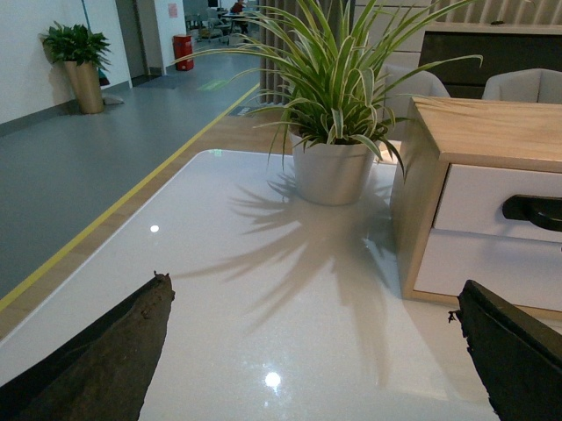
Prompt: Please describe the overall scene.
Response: A glossy white tabletop fills the foreground, with a leafy potted plant standing on it and a small wood-and-white cabinet with a black handle to the right. Two dark gripper fingers extend into view from the lower corners. Behind the table is an indoor space with a grey floor, a yellow floor stripe, another potted plant by the wall and upholstered chairs.

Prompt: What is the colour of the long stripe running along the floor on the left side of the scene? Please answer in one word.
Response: Yellow

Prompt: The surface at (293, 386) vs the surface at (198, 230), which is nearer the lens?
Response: surface at (293, 386)

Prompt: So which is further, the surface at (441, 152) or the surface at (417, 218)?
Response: surface at (417, 218)

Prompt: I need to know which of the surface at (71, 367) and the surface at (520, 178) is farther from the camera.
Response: surface at (520, 178)

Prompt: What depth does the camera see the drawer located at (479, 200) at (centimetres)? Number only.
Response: 37.1

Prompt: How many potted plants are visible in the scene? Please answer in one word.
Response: Two

